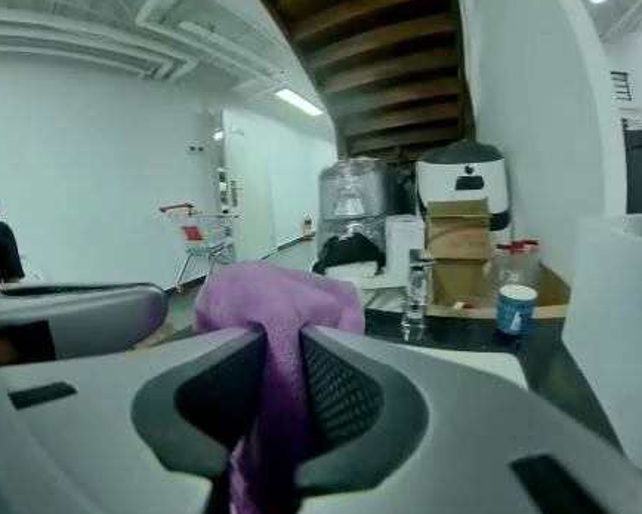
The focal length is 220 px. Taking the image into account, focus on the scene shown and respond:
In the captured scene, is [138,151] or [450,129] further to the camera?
[450,129]

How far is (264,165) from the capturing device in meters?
2.956

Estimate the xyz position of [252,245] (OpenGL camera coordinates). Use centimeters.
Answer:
(-90.4, 14.3, -285.6)

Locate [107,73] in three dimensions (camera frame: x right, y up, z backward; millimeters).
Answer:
(-1794, 1499, -961)

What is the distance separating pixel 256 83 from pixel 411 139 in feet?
6.368

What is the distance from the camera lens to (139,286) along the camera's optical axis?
9.6cm

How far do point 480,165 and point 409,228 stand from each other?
580 mm

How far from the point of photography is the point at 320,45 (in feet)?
4.283

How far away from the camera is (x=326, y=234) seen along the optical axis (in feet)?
5.446

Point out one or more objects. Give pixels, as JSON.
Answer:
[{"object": "blue-banded cup", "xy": [514, 310]}, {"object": "purple towel", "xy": [269, 307]}]

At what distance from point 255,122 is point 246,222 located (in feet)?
4.754

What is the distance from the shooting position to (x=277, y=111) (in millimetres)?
3159

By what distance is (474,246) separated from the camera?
1.024 m

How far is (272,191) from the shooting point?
10.720 ft

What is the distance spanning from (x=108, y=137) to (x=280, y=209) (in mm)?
2545

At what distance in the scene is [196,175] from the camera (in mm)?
2043

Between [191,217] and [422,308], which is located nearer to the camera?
[422,308]

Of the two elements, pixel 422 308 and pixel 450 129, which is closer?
pixel 422 308
